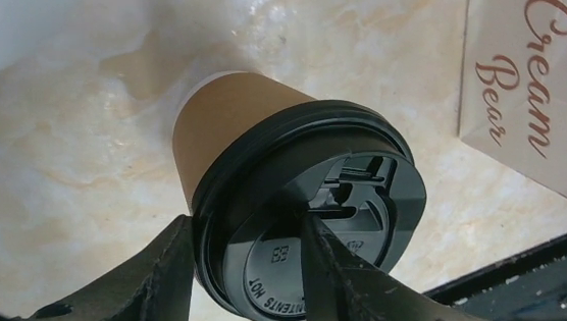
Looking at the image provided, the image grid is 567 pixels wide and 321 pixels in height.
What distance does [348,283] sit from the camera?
0.291ft

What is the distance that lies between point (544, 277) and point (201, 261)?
18.03 inches

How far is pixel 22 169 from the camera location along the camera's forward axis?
0.19 metres

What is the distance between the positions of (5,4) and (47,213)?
0.511 feet

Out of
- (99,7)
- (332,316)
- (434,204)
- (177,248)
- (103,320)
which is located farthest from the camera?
(434,204)

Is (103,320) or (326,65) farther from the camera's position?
(326,65)

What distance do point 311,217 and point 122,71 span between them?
0.11 m

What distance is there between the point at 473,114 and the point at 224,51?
0.17m

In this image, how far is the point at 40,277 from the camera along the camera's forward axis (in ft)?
0.73

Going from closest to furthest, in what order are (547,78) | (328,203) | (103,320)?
(103,320) → (328,203) → (547,78)

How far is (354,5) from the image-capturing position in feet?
0.76

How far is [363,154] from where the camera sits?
0.14 m

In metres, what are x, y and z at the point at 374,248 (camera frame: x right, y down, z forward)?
(0.033, 0.033, 0.166)

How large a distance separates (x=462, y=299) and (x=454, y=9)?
288 mm

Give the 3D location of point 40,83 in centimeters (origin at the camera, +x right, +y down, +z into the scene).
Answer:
(-10.4, -3.3, 18.0)

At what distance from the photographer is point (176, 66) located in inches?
8.00

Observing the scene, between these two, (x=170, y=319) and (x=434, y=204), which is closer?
(x=170, y=319)

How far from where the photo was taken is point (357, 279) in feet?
0.30

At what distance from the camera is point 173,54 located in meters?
0.20

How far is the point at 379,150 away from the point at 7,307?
20.9cm

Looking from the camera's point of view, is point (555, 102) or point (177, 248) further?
point (555, 102)

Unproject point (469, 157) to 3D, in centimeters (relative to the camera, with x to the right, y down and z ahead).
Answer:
(13.5, -0.2, 33.2)

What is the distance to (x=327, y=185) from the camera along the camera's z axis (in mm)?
144
